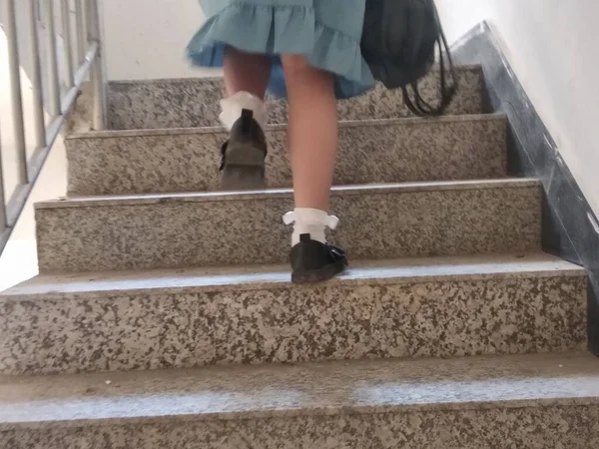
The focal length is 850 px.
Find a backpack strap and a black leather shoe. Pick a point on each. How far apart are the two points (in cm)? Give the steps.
Backpack strap: pixel (444, 88), depth ≈ 204.6 cm
Black leather shoe: pixel (244, 156), depth ≈ 168.7 cm
Offset across the image ≈ 50.0 cm
Depth offset = 204.6 - 168.7 = 35.9 cm
Straight-line distance = sqrt(offset across the image^2 + depth offset^2) = sqrt(50.0^2 + 35.9^2) = 61.6 cm
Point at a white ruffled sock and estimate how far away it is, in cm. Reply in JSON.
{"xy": [309, 224], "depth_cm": 172.6}
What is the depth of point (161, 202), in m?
1.944
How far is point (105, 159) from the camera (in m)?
2.169
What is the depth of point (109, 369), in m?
1.712
